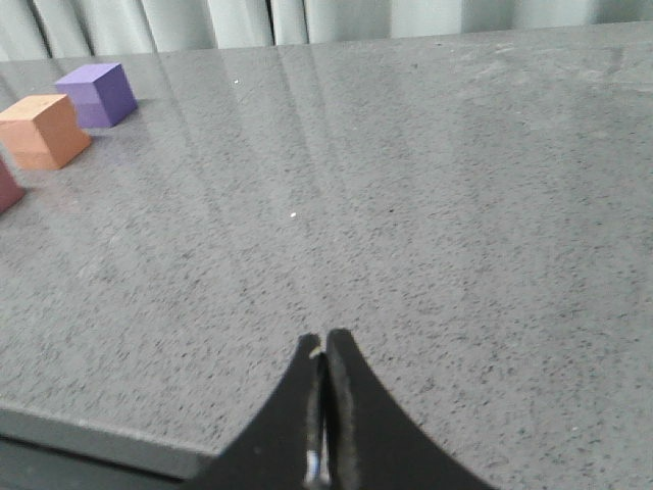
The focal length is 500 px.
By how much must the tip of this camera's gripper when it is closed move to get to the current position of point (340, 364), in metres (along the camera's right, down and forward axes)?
(0.000, -0.007, -0.021)

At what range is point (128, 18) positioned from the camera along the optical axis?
0.850 meters

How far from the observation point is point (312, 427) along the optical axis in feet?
0.248

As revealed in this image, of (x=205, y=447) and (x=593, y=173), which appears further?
(x=593, y=173)

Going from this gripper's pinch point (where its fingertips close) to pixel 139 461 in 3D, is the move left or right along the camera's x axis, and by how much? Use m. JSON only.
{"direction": "left", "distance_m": 0.111}

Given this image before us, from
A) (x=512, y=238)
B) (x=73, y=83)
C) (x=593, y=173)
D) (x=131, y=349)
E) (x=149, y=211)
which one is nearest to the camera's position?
(x=131, y=349)

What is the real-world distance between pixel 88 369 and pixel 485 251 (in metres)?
0.277

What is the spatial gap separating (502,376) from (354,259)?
0.434ft

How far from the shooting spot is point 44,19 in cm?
90.3

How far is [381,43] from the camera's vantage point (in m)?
0.718

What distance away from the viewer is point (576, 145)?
1.439 ft

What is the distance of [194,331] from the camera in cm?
33.8

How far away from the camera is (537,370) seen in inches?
10.80

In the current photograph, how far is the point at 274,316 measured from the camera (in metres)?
0.336

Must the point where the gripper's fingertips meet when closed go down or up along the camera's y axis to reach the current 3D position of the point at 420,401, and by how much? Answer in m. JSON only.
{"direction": "down", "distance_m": 0.058}

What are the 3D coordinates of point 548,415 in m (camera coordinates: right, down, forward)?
(0.113, 0.091, 0.253)

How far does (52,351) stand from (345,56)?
52.9 centimetres

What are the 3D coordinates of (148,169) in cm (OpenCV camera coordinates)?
(-18.3, -6.6, 52.9)

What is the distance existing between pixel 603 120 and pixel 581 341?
0.877ft

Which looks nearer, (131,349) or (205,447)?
(205,447)

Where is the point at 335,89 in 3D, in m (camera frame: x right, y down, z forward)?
(0.015, -0.177, 0.622)

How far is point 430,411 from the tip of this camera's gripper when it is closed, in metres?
0.170

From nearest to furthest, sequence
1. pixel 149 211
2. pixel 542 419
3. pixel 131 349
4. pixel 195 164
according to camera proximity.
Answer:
1. pixel 542 419
2. pixel 131 349
3. pixel 149 211
4. pixel 195 164

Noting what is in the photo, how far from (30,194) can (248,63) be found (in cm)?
35.6

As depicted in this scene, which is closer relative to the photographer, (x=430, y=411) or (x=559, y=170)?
(x=430, y=411)

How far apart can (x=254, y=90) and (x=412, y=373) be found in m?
0.481

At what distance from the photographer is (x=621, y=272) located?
318mm
